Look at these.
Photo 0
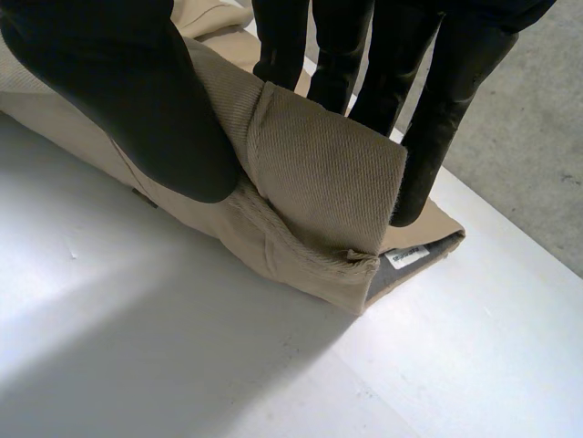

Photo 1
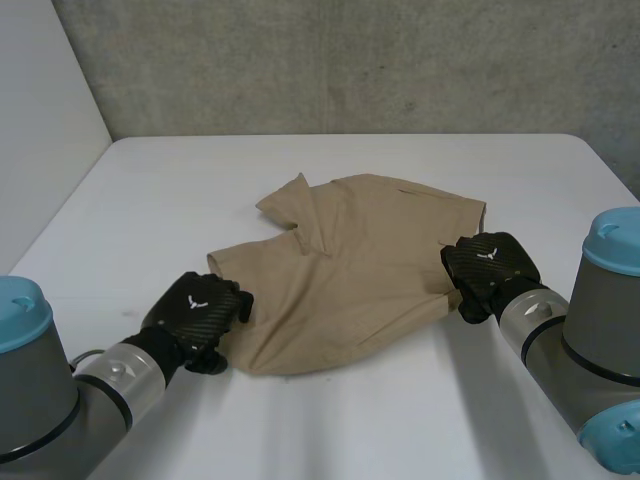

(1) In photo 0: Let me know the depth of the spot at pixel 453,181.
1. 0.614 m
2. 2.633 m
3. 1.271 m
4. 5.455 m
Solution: 1
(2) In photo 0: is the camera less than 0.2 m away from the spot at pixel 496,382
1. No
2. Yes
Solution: 1
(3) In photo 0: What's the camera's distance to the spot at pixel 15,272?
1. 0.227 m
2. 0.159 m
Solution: 2
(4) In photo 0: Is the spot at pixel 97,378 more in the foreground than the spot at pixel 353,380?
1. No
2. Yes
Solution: 2
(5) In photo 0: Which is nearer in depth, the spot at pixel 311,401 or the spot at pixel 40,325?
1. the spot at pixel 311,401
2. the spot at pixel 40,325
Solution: 2
